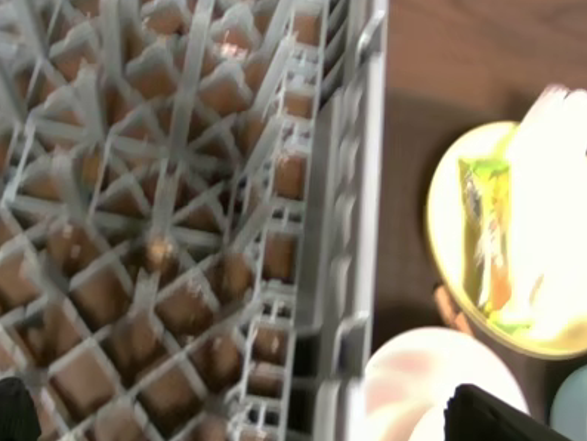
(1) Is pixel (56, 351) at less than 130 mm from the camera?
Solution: Nope
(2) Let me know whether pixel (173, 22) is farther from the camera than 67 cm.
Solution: Nope
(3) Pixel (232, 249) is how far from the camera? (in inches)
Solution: Pixel (232, 249) sits about 12.7 in away.
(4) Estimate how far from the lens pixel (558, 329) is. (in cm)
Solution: I'd estimate 38.9 cm.
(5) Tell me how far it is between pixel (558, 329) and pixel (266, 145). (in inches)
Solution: Around 10.4 in.
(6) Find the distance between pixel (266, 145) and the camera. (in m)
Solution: That's 0.344 m.
